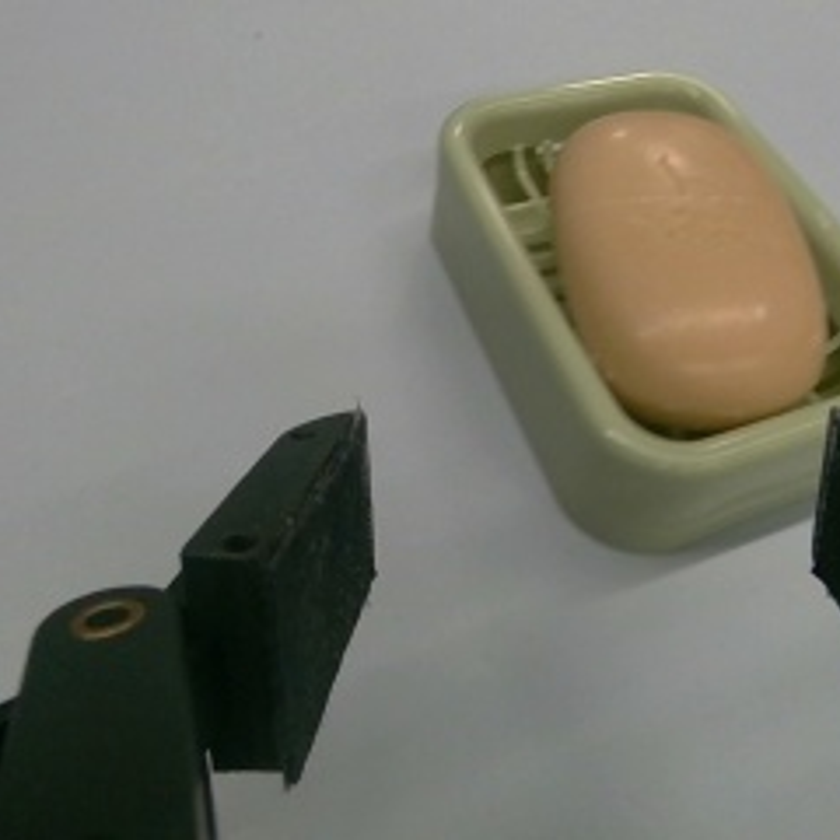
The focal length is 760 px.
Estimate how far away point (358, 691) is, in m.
0.143
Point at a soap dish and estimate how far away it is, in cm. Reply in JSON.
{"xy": [670, 481], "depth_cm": 14.5}
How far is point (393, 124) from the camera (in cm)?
24.0
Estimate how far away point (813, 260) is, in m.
0.183
